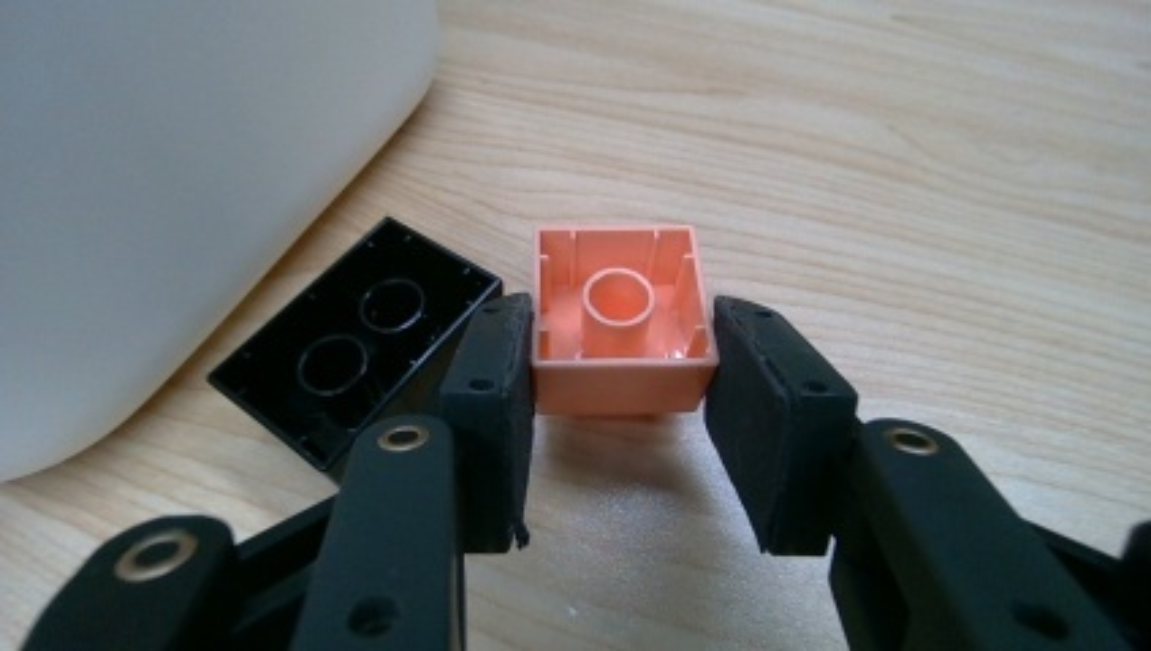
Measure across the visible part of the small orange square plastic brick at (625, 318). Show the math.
True span ≈ 3.5 cm
Endpoints: (625, 226), (625, 413)
Apparent span = 413 − 226 = 187 px
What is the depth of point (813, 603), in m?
0.105
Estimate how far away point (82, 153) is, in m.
0.089
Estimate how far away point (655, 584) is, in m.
0.107
